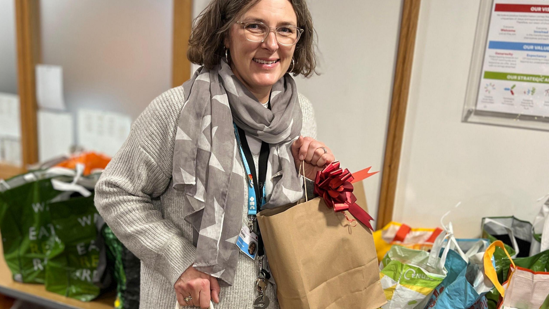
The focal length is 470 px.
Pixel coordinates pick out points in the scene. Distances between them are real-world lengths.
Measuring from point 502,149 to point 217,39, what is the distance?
1.18 meters

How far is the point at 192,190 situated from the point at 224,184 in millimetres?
82

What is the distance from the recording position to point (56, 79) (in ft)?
7.85

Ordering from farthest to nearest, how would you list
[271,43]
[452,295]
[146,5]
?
1. [146,5]
2. [452,295]
3. [271,43]

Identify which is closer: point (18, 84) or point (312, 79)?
point (312, 79)

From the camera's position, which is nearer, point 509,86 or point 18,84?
point 509,86

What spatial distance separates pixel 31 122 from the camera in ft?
7.97

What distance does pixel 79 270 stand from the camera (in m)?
1.85

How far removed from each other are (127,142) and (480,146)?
130 centimetres

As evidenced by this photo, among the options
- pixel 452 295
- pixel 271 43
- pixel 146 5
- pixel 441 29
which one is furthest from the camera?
pixel 146 5

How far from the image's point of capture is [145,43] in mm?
2248

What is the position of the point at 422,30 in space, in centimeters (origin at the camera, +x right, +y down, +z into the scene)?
(55, -46, 178)

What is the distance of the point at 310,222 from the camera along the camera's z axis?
1.19m

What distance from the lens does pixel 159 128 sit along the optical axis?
1177 mm

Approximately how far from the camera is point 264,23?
3.70 feet

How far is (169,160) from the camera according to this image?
1.20 m

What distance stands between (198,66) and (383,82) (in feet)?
2.66

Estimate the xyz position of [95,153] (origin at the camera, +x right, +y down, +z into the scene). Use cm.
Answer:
(-88, -1, 227)

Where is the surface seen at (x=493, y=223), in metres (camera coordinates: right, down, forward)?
(0.80, 0.25, 1.80)

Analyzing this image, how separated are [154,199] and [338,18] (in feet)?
3.43

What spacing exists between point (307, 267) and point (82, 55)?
1.77 meters

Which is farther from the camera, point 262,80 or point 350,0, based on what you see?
point 350,0

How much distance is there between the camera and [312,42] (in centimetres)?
140
